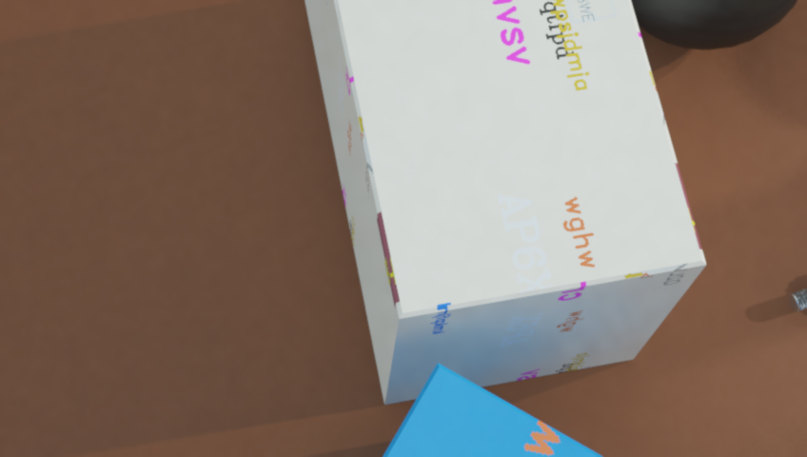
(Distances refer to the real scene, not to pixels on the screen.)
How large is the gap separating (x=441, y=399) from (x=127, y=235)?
0.392 ft

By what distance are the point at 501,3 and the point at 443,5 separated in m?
0.013

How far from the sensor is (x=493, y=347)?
0.322 metres

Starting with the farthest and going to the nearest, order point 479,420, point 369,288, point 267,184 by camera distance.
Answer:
1. point 267,184
2. point 369,288
3. point 479,420

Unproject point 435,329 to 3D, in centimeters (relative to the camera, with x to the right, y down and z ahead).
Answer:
(0.7, 2.1, 29.8)

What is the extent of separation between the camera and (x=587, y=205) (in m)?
0.295

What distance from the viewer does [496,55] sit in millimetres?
306

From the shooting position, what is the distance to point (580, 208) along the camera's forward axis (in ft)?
0.966

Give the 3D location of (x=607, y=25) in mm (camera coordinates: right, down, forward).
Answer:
(45, -44, 310)

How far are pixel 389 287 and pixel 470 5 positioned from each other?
66 millimetres

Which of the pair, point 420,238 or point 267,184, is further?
point 267,184

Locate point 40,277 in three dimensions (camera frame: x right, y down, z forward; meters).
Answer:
(-0.093, 0.013, 0.362)

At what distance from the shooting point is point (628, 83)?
30.5cm

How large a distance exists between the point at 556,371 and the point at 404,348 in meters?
0.064

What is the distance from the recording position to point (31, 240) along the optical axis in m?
0.365

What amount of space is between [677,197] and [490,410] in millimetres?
60

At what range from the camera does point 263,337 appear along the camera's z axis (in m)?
0.359

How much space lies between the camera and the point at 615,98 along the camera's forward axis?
0.304 metres

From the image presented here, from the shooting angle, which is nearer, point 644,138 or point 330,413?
point 644,138

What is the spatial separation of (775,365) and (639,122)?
0.096m

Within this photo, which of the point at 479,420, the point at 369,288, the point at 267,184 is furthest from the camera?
the point at 267,184

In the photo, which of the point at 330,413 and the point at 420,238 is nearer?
the point at 420,238

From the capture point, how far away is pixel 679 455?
0.354m
